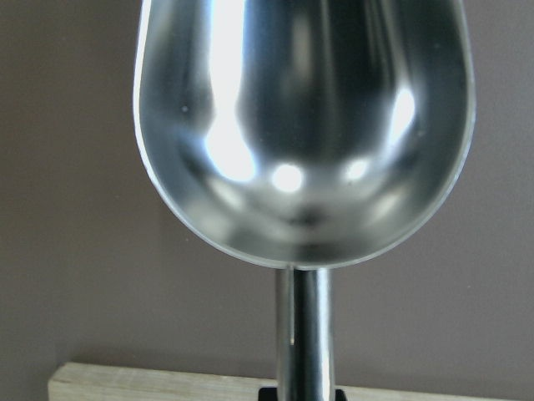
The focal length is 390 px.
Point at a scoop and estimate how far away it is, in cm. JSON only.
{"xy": [304, 127], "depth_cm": 12.8}
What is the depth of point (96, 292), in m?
0.216
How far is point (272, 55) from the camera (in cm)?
12.8
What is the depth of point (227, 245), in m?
0.120
